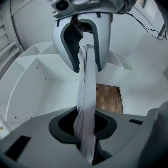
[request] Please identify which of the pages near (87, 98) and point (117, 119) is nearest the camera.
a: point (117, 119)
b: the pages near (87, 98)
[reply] a
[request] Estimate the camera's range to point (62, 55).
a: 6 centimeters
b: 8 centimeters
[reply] b
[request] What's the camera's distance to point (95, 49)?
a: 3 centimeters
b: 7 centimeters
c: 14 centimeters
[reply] b
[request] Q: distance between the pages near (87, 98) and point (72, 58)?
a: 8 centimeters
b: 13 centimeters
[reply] a
